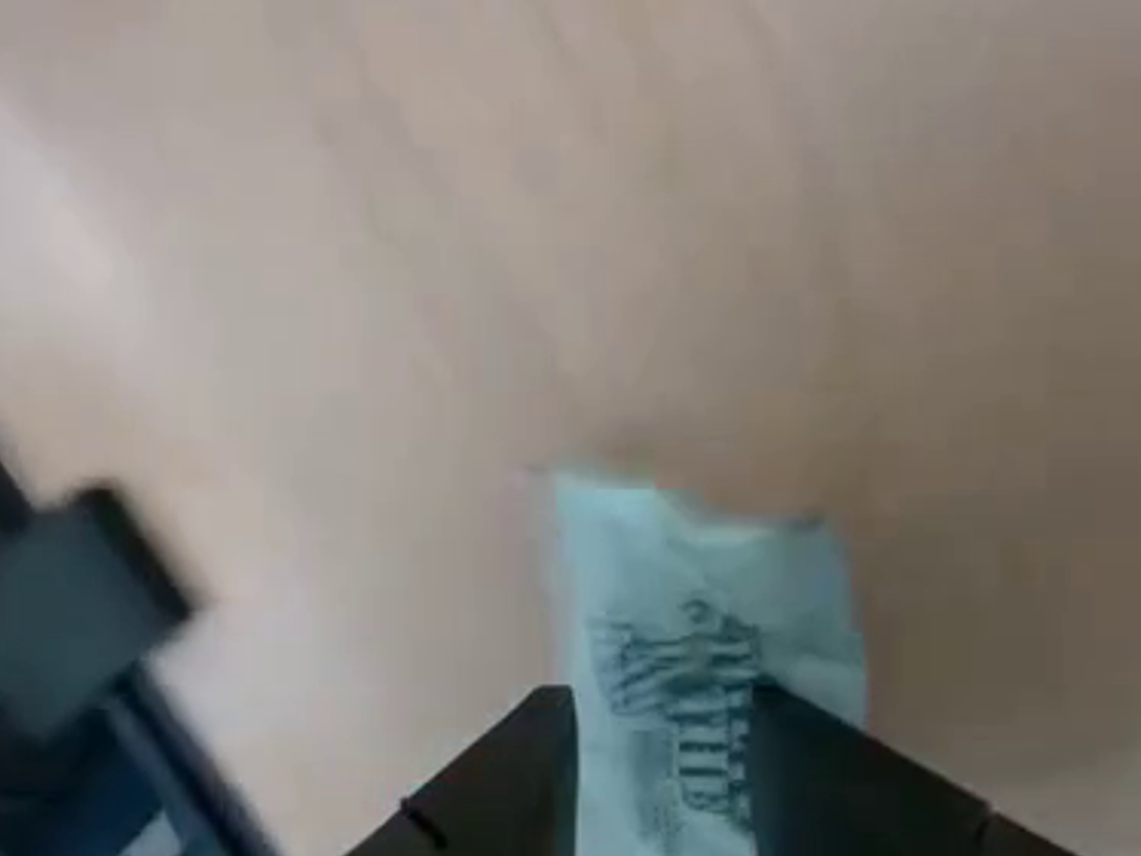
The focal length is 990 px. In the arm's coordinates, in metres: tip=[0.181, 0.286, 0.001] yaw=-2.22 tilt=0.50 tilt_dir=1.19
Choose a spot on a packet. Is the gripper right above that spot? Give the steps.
Packet: at (695, 612)
Where the gripper would land: (675, 699)
Gap right in the image ≈ 0.002 m
Gap up in the image ≈ 0.011 m
Image right, in the arm's axes = (cos(yaw), sin(yaw)) = (cos(-2.22), sin(-2.22)) = (-0.605, -0.797)
Image up, in the arm's axes = (-sin(yaw), cos(yaw)) = (0.797, -0.605)
Move = gap right * image right + gap up * image up = 0.002 * (-0.605, -0.797) + 0.011 * (0.797, -0.605) = (0.008, -0.008) m
Target = tip + move = (0.181, 0.286) + (0.008, -0.008) = (0.189, 0.278) m
Distance to move = sqrt(0.008^2 + (-0.008)^2) = 0.011 m
Lined up (within 0.02 m)? 0.011 < 0.02, so yes
